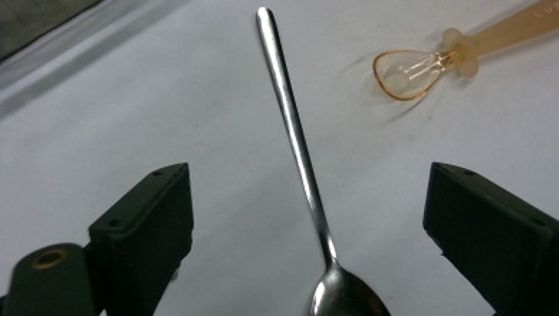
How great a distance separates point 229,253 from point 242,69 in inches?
3.57

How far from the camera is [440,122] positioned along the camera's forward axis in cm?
15.7

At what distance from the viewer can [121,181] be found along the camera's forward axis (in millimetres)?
147

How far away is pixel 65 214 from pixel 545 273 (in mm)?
173

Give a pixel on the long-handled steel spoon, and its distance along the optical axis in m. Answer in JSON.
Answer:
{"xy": [301, 161], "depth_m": 0.152}

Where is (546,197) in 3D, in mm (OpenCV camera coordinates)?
(133, 20, 152)

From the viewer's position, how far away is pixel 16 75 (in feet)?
0.51

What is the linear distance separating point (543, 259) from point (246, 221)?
0.11 metres

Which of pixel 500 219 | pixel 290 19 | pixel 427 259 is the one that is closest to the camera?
pixel 500 219

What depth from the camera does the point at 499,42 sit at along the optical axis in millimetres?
158

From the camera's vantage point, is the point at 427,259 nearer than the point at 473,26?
Yes

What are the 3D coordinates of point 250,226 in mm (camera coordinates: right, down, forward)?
(-13, 32, 145)

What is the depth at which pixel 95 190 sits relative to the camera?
0.15 m

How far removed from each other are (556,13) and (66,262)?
22.5cm

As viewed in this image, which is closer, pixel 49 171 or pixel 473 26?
pixel 49 171

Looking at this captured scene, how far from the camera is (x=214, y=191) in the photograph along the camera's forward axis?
14.8 centimetres

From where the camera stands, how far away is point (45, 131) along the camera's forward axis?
15.0cm

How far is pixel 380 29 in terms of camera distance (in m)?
0.17
